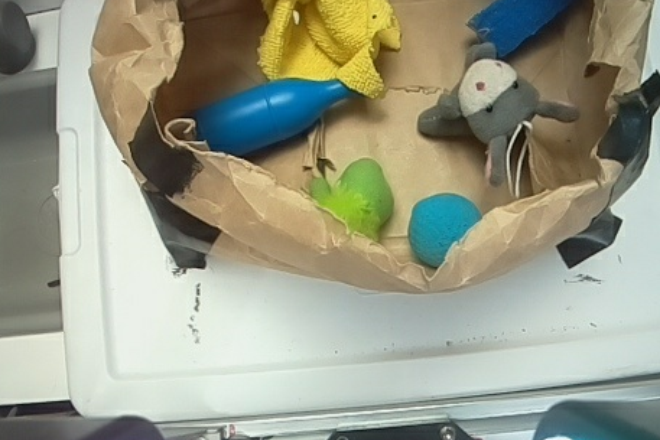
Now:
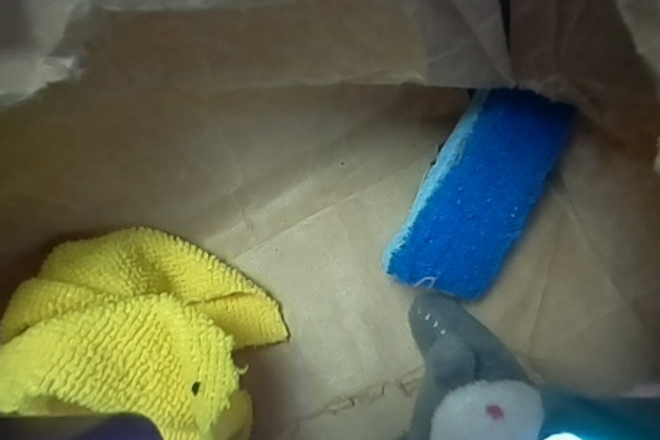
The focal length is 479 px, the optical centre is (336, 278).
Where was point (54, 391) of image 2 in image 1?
out of view
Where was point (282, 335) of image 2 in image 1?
[397, 46]
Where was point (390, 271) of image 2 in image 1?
[468, 24]
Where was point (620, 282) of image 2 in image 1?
[571, 90]
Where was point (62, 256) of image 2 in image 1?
out of view
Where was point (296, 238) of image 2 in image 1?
[422, 7]
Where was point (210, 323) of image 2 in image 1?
out of view
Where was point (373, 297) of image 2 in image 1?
[449, 48]
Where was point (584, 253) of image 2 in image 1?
[559, 71]
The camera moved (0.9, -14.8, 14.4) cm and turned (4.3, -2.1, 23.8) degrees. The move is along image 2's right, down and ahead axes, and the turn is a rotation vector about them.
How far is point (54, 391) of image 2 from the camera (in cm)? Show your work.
In image 1: out of view, so can't triangulate
Estimated depth ≈ 11.3 cm
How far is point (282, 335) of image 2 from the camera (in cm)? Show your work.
In image 1: (397, 46)
Lens distortion: small
Corrected for the turn = (397, 46) rotated by (-4.3, 2.1, -23.8) degrees = (323, 80)
Disparity in y = 80 − 335 = -255 px
Pixels from centre = 80 − 278 = -198 px
Depth = (focal length × move down − pixels from centre × move ahead) ÷ disparity = (479 × (-14.8) − (-198) × 14.4) ÷ (-255) = (-7089.2 − (-2851.2)) ÷ (-255) = -4238 ÷ (-255) = 16.6 cm
